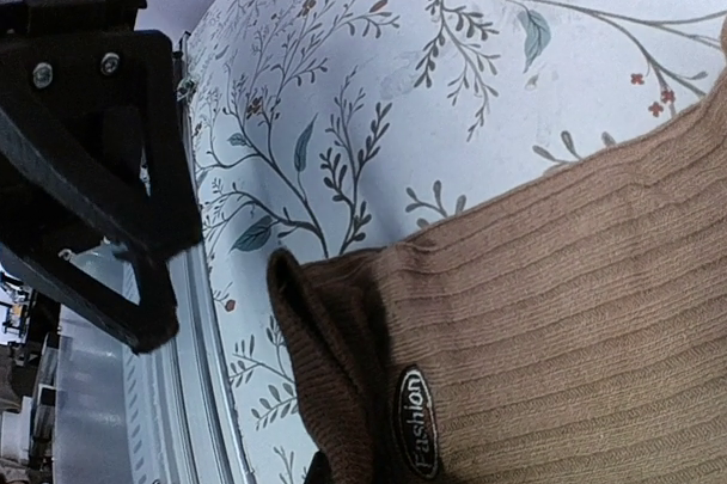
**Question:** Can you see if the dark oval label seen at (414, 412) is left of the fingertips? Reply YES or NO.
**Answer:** NO

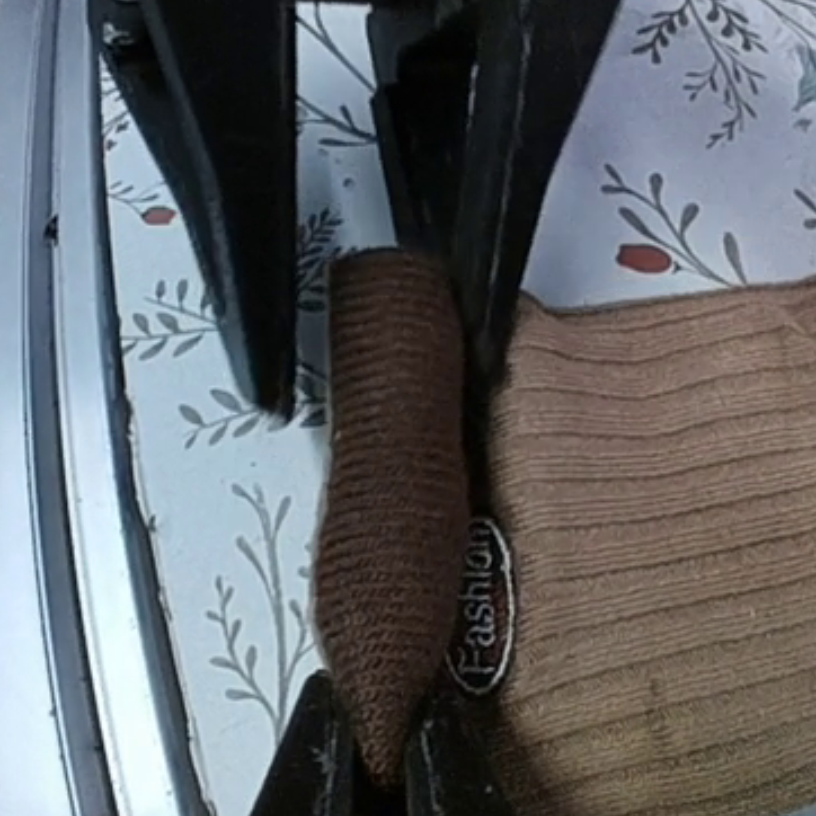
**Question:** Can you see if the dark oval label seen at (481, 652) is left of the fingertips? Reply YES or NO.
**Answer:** NO

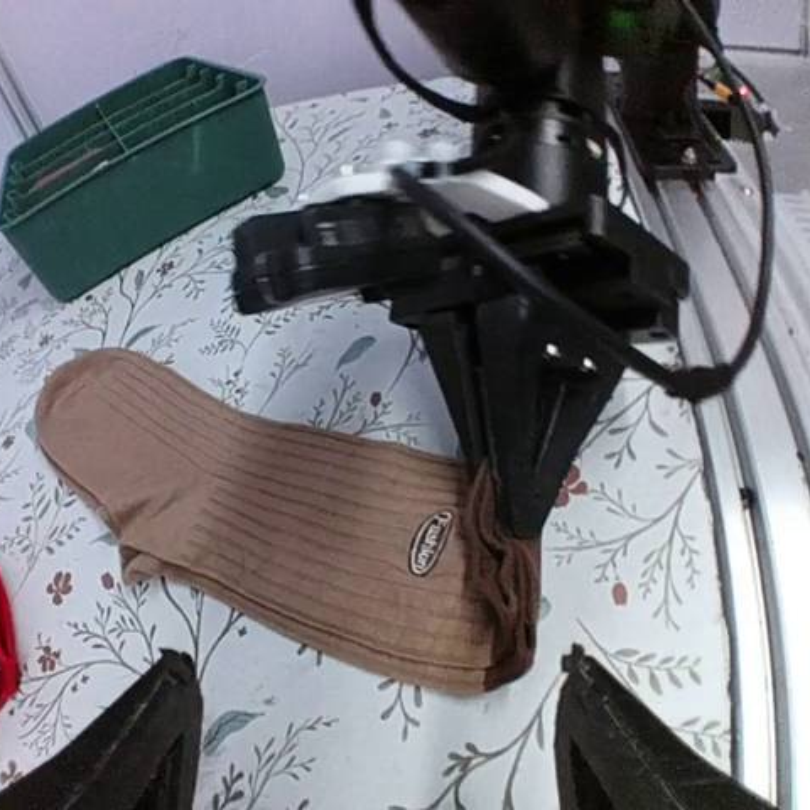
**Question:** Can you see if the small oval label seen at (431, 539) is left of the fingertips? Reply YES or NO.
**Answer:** NO

